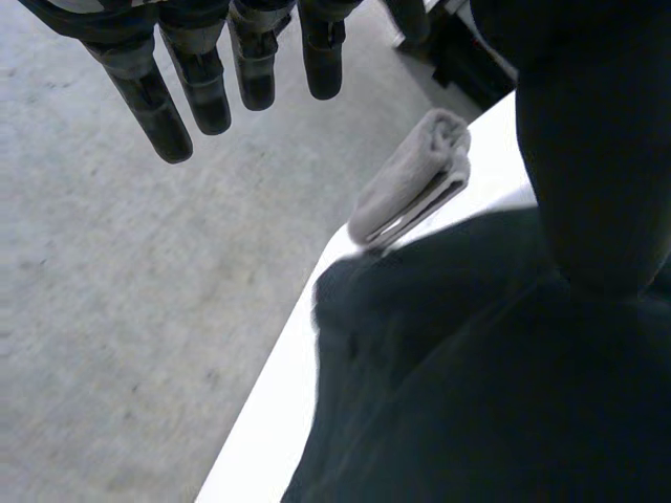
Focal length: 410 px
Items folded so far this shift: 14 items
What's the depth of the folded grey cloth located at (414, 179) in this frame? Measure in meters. 0.573
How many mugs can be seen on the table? There are no mugs to be seen on the table.
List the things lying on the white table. Folded grey cloth, dark fabric
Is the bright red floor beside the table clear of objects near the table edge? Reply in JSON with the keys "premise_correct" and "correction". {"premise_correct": false, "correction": "The floor is grey, not bright red."}
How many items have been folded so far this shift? 14 items
